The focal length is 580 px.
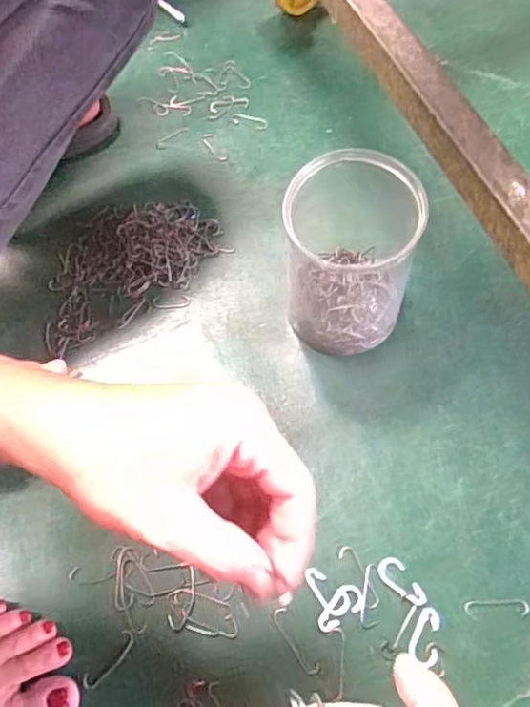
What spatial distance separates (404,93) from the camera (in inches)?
16.58

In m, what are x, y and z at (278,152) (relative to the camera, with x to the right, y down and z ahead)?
(0.015, -0.219, 0.625)

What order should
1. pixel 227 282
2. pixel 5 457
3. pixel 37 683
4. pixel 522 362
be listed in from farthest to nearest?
pixel 227 282, pixel 522 362, pixel 37 683, pixel 5 457

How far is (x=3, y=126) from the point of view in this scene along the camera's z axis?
40.1cm

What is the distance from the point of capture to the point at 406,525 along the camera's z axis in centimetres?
42.8

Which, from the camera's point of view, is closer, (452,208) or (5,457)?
(5,457)

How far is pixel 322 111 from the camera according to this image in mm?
650

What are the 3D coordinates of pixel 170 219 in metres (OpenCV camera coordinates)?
(-0.092, -0.129, 0.558)

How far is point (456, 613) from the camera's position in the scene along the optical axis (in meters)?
0.400

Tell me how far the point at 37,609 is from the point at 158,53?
637 mm

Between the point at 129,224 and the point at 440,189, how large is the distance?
308 millimetres

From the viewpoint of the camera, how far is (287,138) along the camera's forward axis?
0.634 meters

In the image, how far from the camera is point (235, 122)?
2.128ft

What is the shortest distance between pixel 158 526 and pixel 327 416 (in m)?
0.279

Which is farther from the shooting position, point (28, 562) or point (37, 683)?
point (28, 562)

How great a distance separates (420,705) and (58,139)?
42.9 centimetres

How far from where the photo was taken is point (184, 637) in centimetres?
39.9

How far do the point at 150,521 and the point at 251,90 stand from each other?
0.600 metres

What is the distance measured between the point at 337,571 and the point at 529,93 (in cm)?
56.6

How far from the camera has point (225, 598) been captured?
16.12 inches

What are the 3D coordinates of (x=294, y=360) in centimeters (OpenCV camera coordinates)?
(2.5, 0.6, 50.3)

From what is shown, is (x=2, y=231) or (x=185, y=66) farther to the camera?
(x=185, y=66)

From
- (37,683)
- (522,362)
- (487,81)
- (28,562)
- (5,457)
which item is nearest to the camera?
(5,457)
